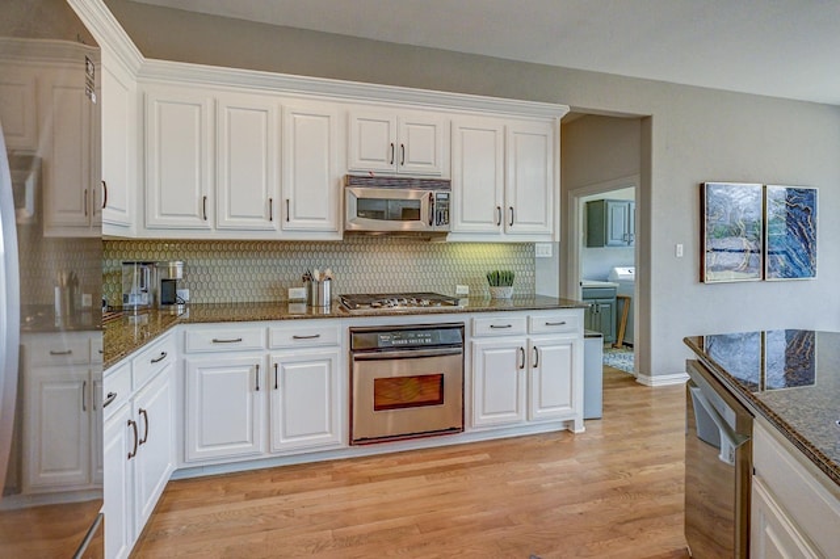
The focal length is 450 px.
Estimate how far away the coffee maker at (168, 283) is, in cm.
290.2
